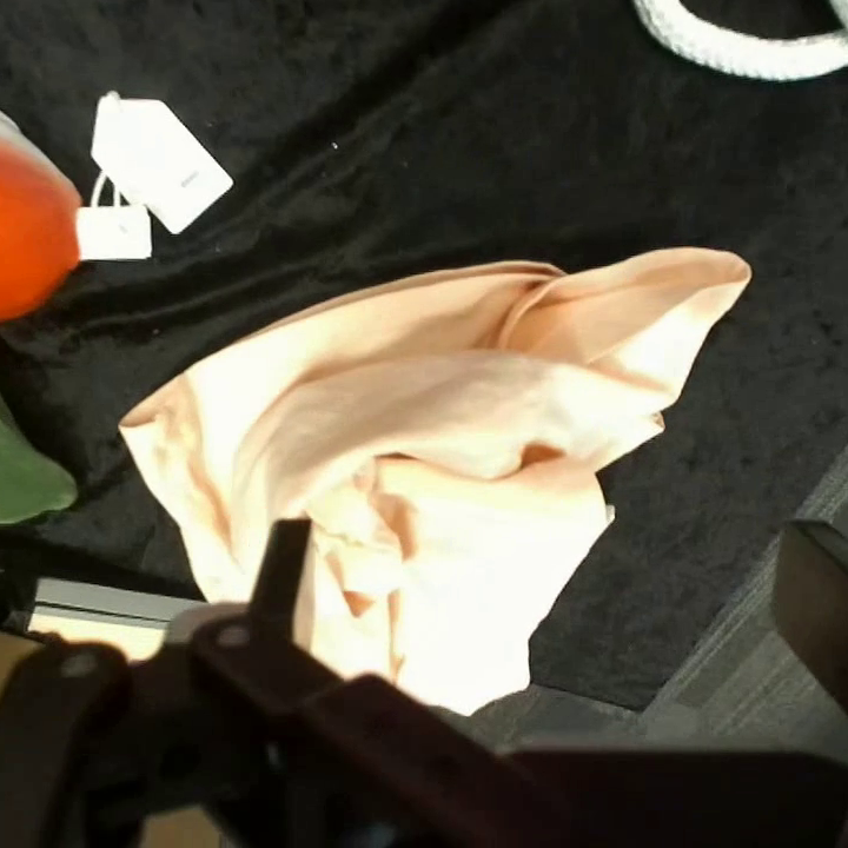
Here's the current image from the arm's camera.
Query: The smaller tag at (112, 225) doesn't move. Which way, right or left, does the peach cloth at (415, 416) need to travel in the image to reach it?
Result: left
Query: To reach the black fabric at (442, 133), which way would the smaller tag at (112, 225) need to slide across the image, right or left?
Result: right
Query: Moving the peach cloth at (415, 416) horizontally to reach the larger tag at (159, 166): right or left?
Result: left
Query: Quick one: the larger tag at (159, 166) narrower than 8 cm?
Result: yes
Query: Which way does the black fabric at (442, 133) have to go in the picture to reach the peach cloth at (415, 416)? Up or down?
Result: down
